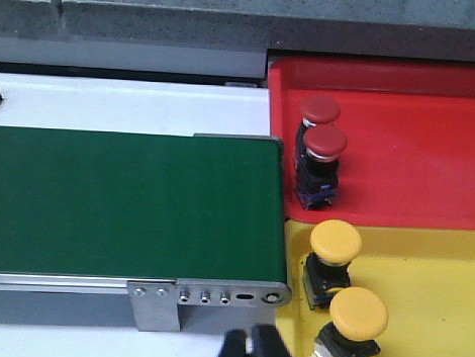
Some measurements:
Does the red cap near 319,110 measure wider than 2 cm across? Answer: yes
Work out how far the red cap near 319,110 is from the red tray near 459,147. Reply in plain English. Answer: A string stretched from the red cap near 319,110 to the red tray near 459,147 would measure 18.8 cm.
